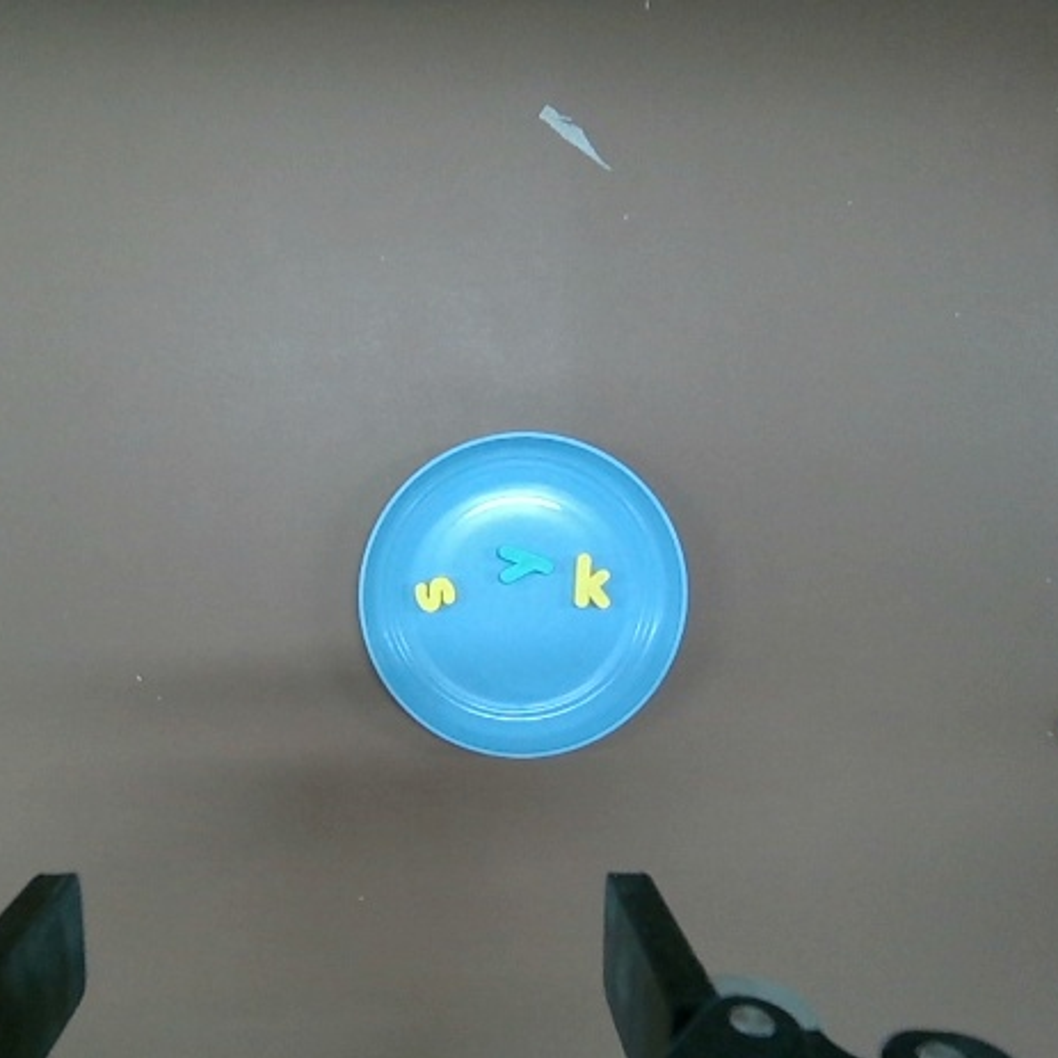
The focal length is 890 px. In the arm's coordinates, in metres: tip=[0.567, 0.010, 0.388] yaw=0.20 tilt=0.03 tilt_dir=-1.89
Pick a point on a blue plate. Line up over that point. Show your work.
Blue plate: pixel (522, 688)
Where the gripper would land: (395, 589)
Error right in the picture ≈ 0.078 m
Error up in the picture ≈ -0.065 m
Picture right, in the arm's axes = (cos(yaw), sin(yaw)) = (cos(0.20), sin(0.20)) = (0.980, 0.199)
Picture up, in the arm's axes = (-sin(yaw), cos(yaw)) = (-0.199, 0.980)
Move = error right × picture right + error up × picture up = 0.078 × (0.980, 0.199) + (-0.065) × (-0.199, 0.980) = (0.089, -0.048) m
New position = tip + move = (0.567, 0.010) + (0.089, -0.048) = (0.656, -0.038) m
Length of the move = √(0.089² + (-0.048)²) = 0.101 m
Lined up before moving (within 0.02 m)? 0.101 ≥ 0.02, so no
